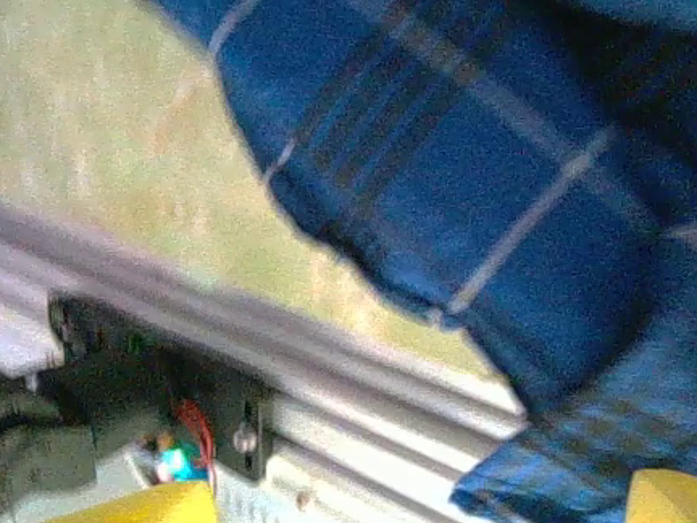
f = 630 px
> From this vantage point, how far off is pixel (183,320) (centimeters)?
40.5 cm
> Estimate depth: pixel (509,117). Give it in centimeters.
16.7 cm
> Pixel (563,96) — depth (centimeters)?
16.4 cm
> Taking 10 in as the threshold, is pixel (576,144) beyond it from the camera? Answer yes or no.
no
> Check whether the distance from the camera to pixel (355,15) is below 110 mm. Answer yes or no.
no
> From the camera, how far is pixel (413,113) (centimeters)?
17.6 cm
